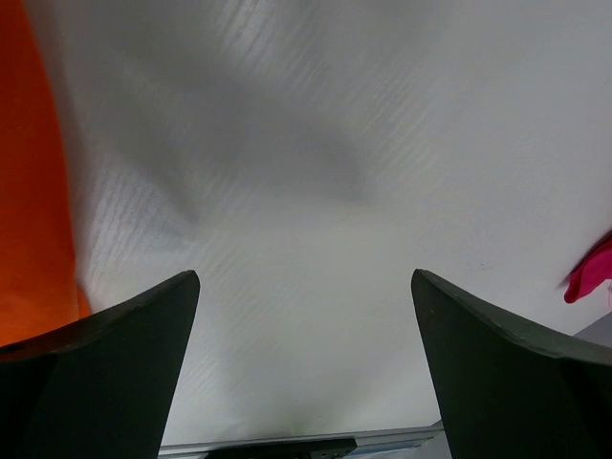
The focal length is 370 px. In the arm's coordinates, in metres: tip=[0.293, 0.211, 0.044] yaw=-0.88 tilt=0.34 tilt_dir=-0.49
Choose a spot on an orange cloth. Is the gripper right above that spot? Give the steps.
Orange cloth: at (39, 295)
Spot straight below the gripper: (283, 229)
Error right in the picture: about -0.101 m
Error up in the picture: about -0.001 m
Picture right, in the arm's axes = (cos(yaw), sin(yaw)) = (cos(-0.88), sin(-0.88)) = (0.637, -0.771)
Picture up, in the arm's axes = (-sin(yaw), cos(yaw)) = (0.771, 0.637)
Move = error right * picture right + error up * picture up = -0.101 * (0.637, -0.771) + (-0.001) * (0.771, 0.637) = (-0.065, 0.077) m
Goal = tip + move = (0.293, 0.211) + (-0.065, 0.077) = (0.228, 0.288) m
Distance to move = sqrt((-0.065)^2 + 0.077^2) = 0.101 m
Lined up (within 0.02 m)? 0.101 >= 0.02, so no
